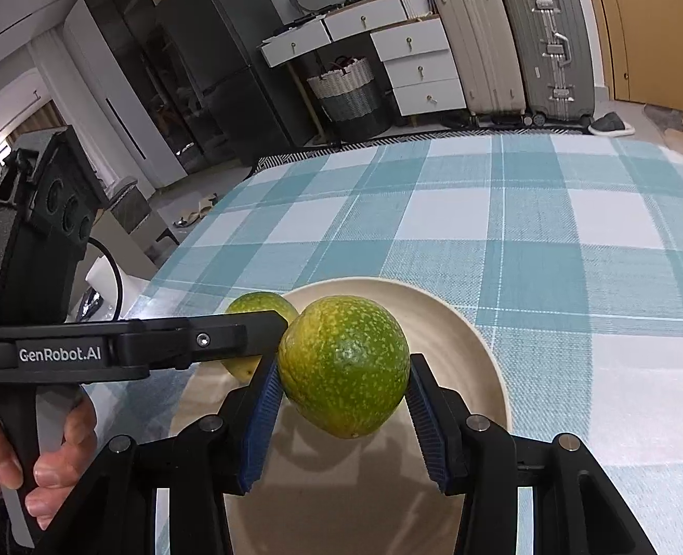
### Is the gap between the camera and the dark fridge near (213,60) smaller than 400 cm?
yes

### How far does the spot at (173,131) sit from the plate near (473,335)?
about 305.9 cm

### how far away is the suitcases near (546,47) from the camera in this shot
about 88.5 cm

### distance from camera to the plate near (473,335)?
about 14.7 cm

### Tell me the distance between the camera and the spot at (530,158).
about 27.1 cm

